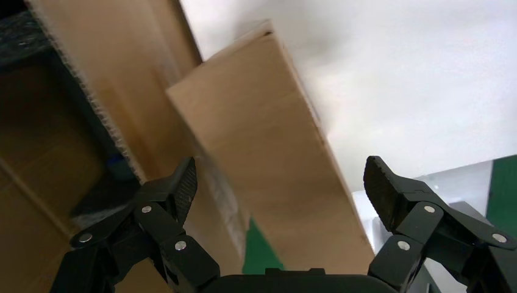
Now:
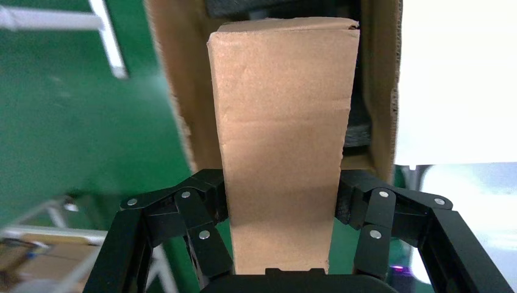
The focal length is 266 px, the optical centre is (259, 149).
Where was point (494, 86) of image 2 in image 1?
[357, 107]
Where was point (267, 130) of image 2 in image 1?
moved
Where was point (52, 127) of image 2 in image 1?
out of view
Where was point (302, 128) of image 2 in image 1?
moved
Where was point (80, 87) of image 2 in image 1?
out of view
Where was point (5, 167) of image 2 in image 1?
out of view
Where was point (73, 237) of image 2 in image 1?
out of view
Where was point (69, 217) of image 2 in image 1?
out of view
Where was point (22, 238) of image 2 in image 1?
out of view
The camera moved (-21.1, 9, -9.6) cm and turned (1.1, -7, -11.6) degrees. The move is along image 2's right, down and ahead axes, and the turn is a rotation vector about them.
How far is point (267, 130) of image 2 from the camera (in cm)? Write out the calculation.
Match in image 1: it moved, so can't triangulate
Estimated depth ≈ 11.6 cm
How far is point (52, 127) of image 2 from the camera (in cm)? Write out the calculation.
Match in image 1: out of view, so can't triangulate
Estimated depth ≈ 120.4 cm
